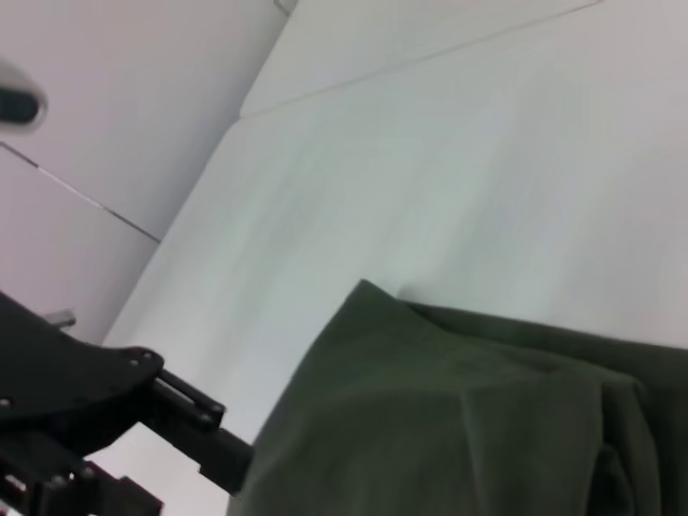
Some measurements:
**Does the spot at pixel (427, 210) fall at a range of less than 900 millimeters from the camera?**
yes

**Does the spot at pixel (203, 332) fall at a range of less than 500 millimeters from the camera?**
no

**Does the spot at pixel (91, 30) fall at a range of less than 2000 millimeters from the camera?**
yes

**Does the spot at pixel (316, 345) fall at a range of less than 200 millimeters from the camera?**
no

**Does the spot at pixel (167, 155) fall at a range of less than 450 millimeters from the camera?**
no

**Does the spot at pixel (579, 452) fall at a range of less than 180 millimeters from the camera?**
no

